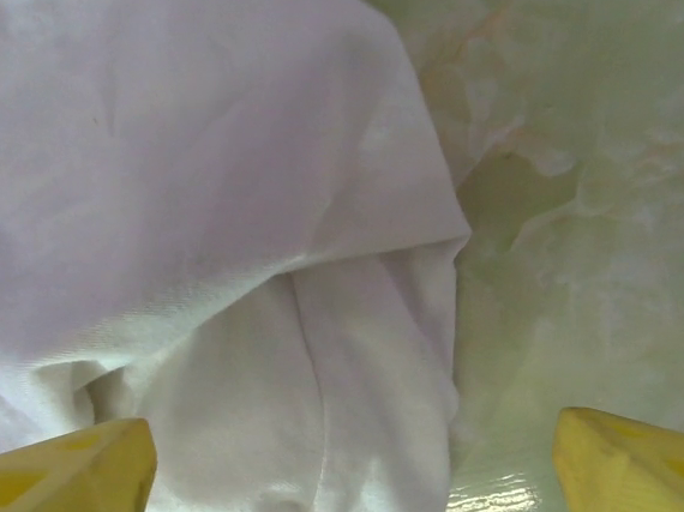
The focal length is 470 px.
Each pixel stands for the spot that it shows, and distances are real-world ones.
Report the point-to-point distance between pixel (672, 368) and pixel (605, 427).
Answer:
My estimate is 0.087 m.
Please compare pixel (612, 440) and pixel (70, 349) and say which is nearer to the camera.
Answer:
Pixel (612, 440) is closest.
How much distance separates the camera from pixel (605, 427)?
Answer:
The depth is 0.080 m.
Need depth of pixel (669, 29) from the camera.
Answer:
Roughly 0.146 m from the viewpoint.
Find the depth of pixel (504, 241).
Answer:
Pixel (504, 241) sits about 0.155 m away.
